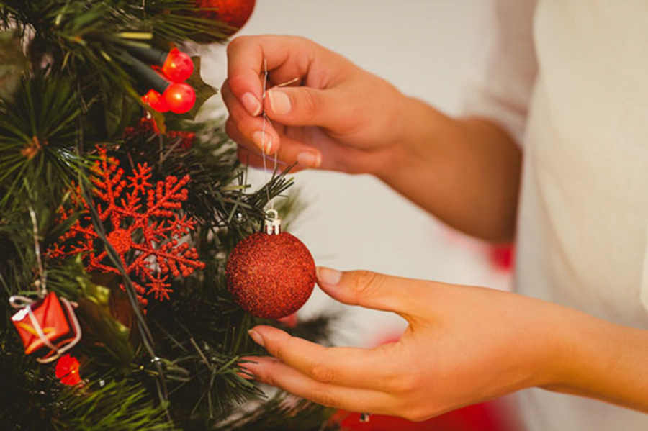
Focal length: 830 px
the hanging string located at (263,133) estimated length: 8.8cm.
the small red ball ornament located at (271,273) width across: 4.8cm.
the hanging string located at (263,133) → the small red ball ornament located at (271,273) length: 9.4cm.
